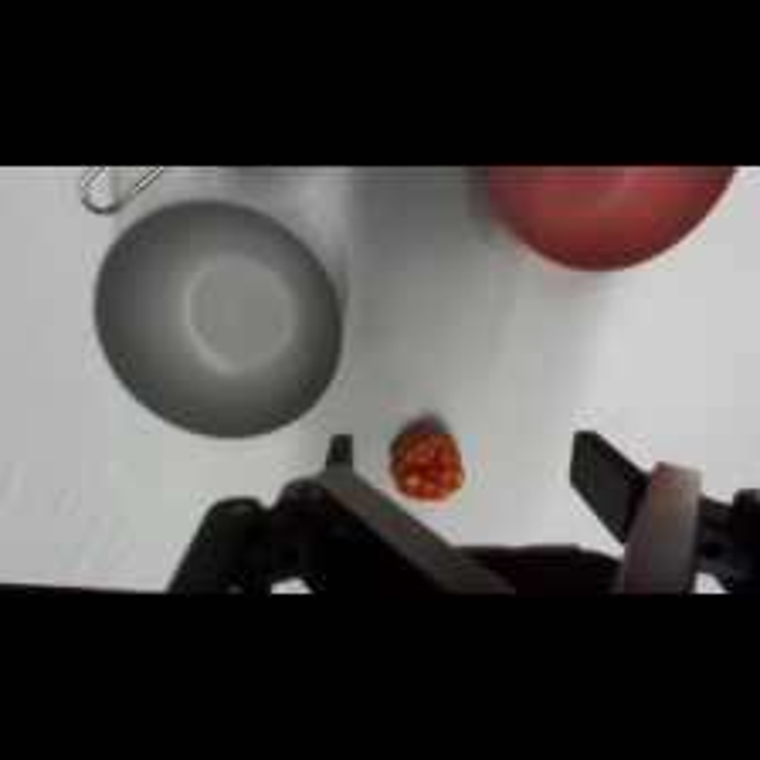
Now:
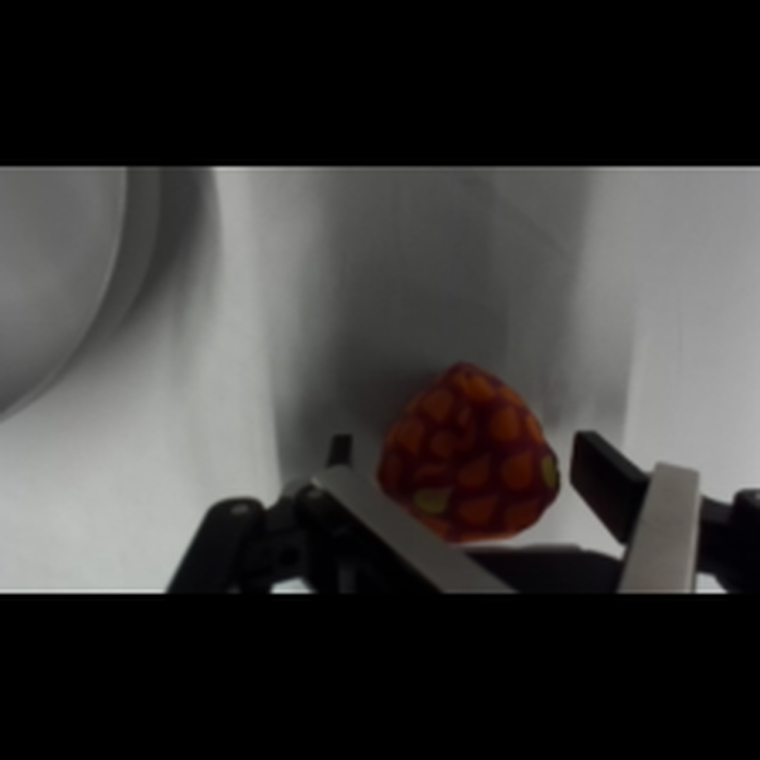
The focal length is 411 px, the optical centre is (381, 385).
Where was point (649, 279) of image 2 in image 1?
[516, 400]
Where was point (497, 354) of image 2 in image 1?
[446, 420]
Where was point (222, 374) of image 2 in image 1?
[325, 410]
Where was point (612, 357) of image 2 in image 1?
[496, 429]
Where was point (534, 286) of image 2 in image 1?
[467, 395]
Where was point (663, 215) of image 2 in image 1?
[525, 376]
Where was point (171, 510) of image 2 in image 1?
[286, 465]
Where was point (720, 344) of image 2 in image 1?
[543, 431]
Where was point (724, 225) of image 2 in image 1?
[549, 384]
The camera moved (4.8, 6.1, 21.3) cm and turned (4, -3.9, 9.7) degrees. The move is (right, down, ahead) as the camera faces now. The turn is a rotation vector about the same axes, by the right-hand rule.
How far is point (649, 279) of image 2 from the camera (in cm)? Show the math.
Same point in image 1: (516, 400)
Lens distortion: small
With the camera's turn undone = (516, 400) rotated by (-4, 3.9, -9.7) degrees = (551, 403)
Disparity in y = 403 − 279 = 124 px
Pixels from centre = 403 − 385 = 18 px
Depth = (focal length × move down − pixels from centre × move ahead) ÷ disparity = (411 × 6.1 − 18 × 21.3) ÷ 124 = (2507.1 − 383.4) ÷ 124 = 2123.7 ÷ 124 = 17.1 cm
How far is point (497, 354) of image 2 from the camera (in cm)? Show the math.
Same point in image 1: (446, 420)
Lens distortion: small
With the camera's turn undone = (446, 420) rotated by (-4, 3.9, -9.7) degrees = (483, 436)
Disparity in y = 436 − 354 = 82 px
Pixels from centre = 436 − 385 = 51 px
Depth = (focal length × move down − pixels from centre × move ahead) ÷ disparity = (411 × 6.1 − 51 × 21.3) ÷ 82 = (2507.1 − 1086.3) ÷ 82 = 1420.8 ÷ 82 = 17.3 cm
